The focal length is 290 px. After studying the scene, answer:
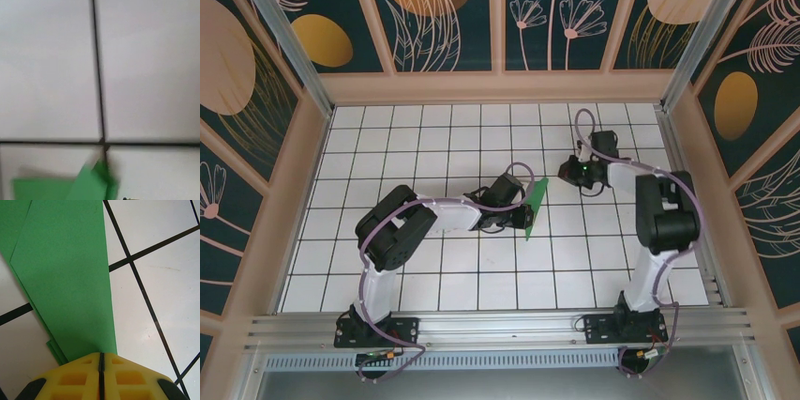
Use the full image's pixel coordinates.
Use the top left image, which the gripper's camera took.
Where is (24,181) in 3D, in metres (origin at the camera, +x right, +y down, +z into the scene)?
(-0.047, 0.052, 0.186)

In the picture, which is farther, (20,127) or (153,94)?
(20,127)

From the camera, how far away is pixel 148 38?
0.406ft

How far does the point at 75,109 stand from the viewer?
15.4 cm

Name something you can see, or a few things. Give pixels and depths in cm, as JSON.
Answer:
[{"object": "plane", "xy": [58, 199], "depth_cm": 16.4}]

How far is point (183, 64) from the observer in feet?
0.373

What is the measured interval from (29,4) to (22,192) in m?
0.116

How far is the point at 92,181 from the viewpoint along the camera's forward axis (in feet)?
0.462

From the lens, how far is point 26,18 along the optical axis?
0.180 m

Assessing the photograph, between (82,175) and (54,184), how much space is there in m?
0.027

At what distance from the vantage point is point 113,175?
0.455ft

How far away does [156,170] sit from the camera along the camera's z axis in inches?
4.83

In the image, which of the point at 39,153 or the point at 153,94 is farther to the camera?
the point at 39,153

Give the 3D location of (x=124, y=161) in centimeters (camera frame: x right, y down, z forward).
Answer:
(1.2, 2.8, 13.4)

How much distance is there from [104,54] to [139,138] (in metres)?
0.043

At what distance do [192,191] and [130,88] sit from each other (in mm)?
51

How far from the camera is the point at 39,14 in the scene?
0.561ft

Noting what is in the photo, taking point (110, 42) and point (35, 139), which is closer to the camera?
point (110, 42)
